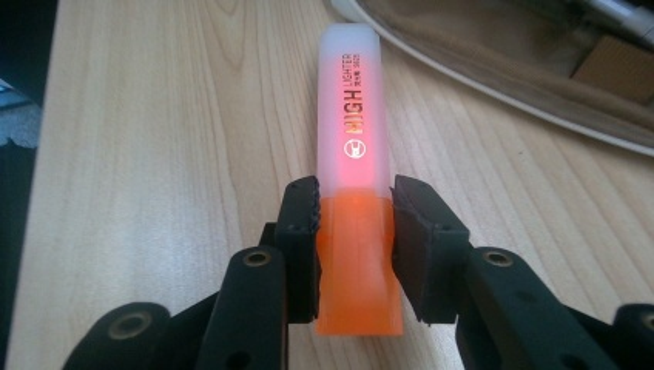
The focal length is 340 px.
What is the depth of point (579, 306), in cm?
11.0
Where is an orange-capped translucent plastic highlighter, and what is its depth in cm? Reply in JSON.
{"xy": [360, 287], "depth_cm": 7.8}
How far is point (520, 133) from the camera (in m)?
0.136
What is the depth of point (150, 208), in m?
0.137
